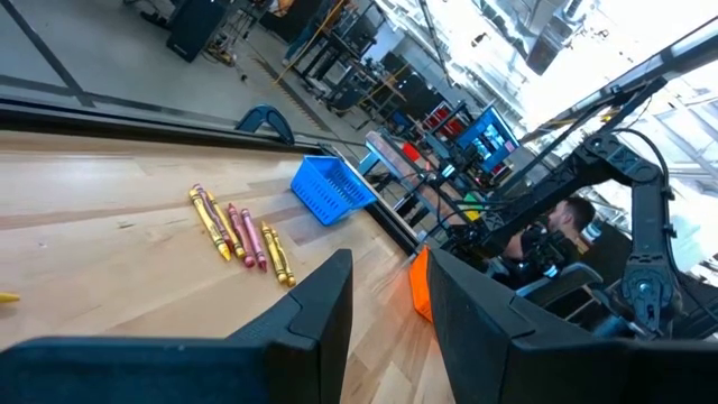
Straight-line range from the fingertips to the blue basket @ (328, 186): 444mm.
Straight-line range from the fingertips to the red crayon @ (238, 226): 320mm.
The axial distance from the jaws to the yellow crayon @ (195, 196) is 262mm.
